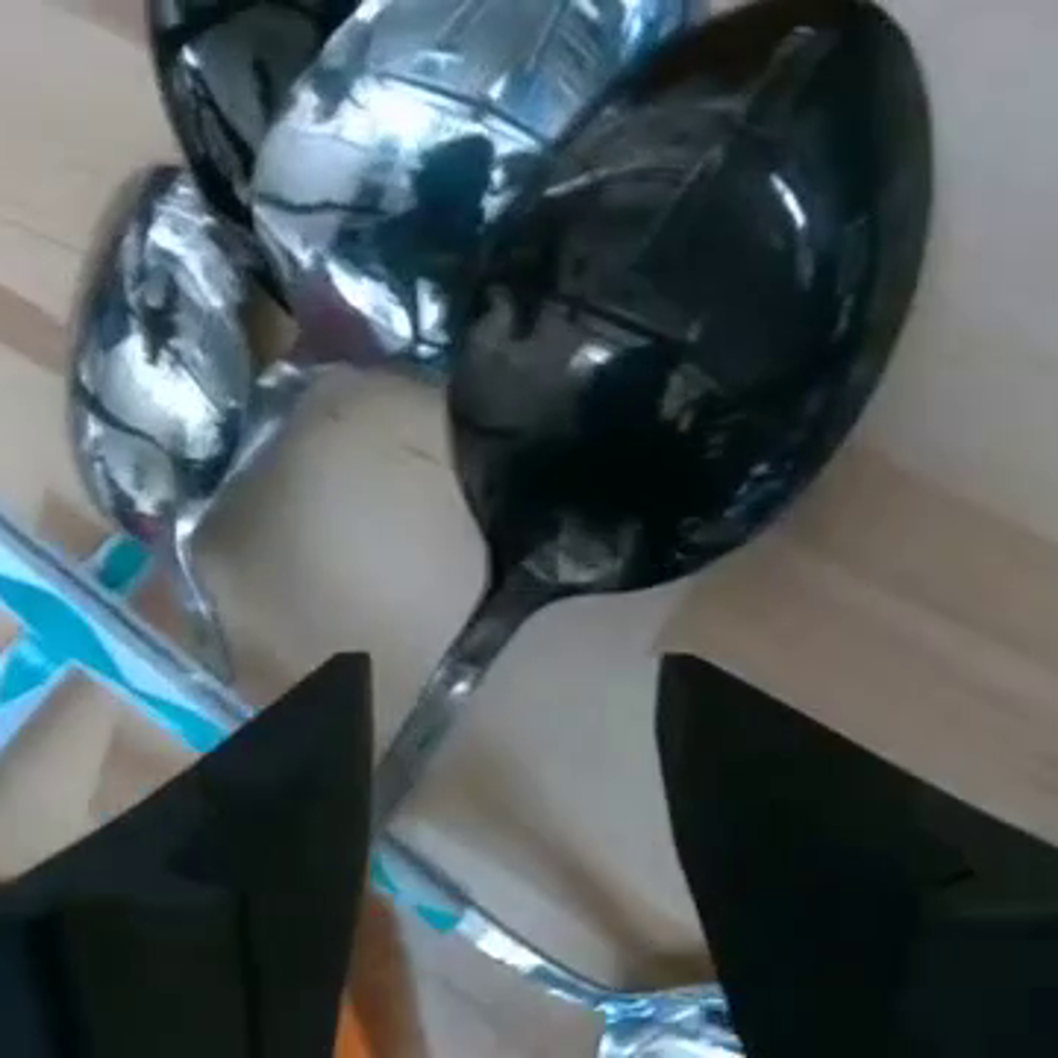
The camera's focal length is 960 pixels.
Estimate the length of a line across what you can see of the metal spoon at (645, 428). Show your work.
Actual size ~ 3.7 cm
Edge pixels: (480, 306), (768, 519)
Size in the image = sqrt((768 - 480)**2 + (519 - 306)**2) = 358 px
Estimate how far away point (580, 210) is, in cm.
9.3
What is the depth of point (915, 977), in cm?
5.9
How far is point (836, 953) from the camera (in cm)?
6.8
